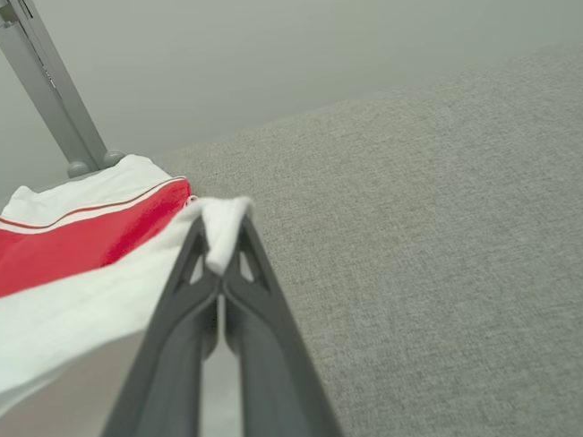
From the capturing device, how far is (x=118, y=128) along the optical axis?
0.66 metres

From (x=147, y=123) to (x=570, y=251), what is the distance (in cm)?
58.4

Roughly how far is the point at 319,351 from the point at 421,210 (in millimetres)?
104

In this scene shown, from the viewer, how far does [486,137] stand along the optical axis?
0.31 metres

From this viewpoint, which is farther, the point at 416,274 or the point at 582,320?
the point at 416,274

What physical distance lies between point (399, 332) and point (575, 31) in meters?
0.69

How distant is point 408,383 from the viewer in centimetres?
18.8

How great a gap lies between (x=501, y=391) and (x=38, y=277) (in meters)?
0.24

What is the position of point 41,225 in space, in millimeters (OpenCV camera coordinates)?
(-182, 6, 296)

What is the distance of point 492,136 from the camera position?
0.31m

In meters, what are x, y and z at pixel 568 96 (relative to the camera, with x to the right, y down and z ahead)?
(0.186, -0.084, 0.331)

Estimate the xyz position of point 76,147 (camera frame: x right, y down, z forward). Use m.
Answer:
(-0.351, -0.117, 0.669)

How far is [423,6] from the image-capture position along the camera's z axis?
628 millimetres

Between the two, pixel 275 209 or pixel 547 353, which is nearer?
pixel 547 353

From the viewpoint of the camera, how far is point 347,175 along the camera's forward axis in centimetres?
29.7

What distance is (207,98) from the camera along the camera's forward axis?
0.65 metres

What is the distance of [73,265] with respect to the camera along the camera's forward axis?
25.0cm

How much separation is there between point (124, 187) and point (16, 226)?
85 mm

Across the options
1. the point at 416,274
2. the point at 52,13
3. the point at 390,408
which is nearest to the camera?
the point at 390,408

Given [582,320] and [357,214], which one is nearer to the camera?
[582,320]

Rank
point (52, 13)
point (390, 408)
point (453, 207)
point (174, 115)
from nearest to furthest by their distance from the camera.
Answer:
point (390, 408)
point (453, 207)
point (52, 13)
point (174, 115)

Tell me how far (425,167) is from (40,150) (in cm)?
62.3

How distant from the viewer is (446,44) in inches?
26.31
